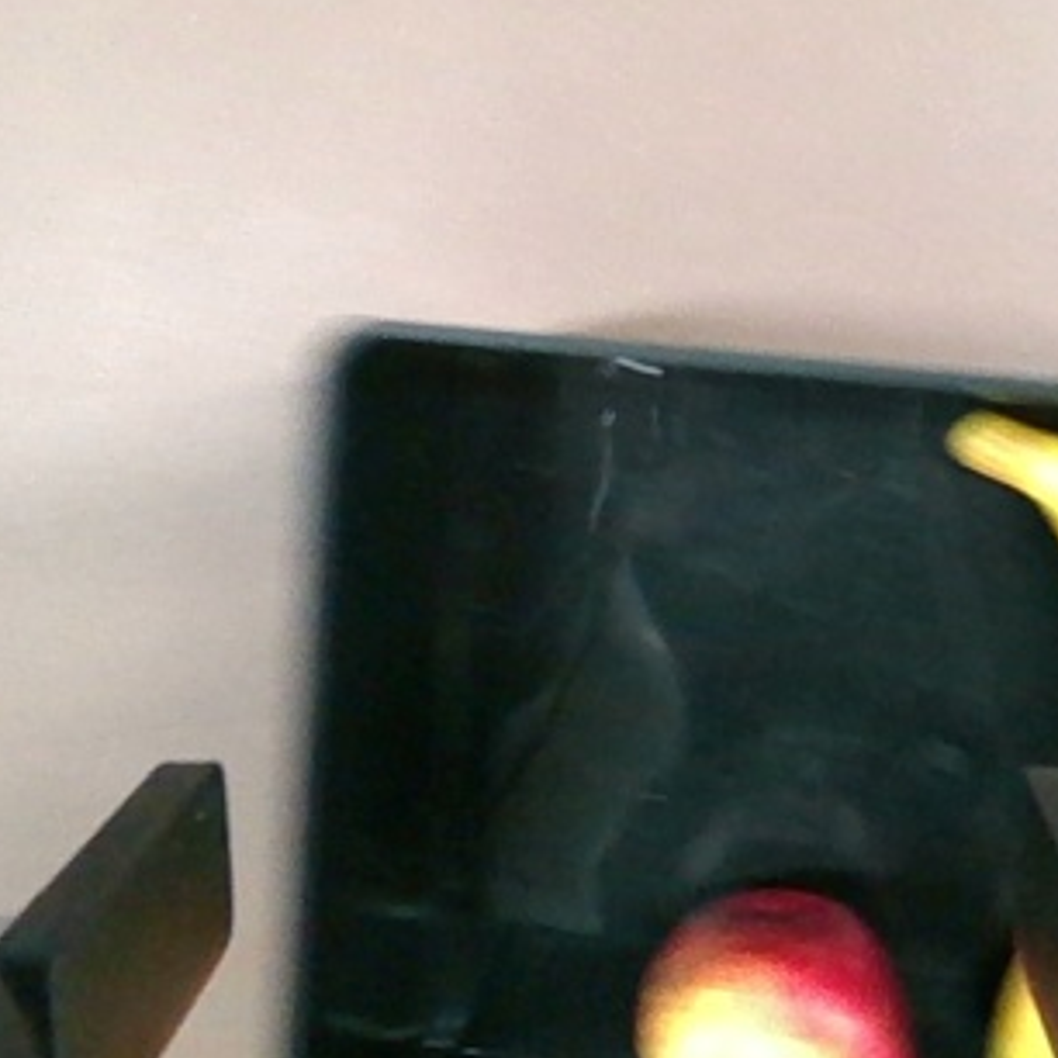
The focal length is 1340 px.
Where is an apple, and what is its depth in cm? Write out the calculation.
Location: (776, 1011)
Edge pixels: (637, 1018), (907, 1018)
Size in pixels = 907 - 637 = 270 px
True size ≈ 7.0 cm
Distance from the camera = focal length * true size / size in pixels = 1340 * 7.0 / 270 = 34.7 cm
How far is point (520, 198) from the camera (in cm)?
39.4
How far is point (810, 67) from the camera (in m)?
0.38
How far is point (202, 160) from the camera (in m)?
0.40
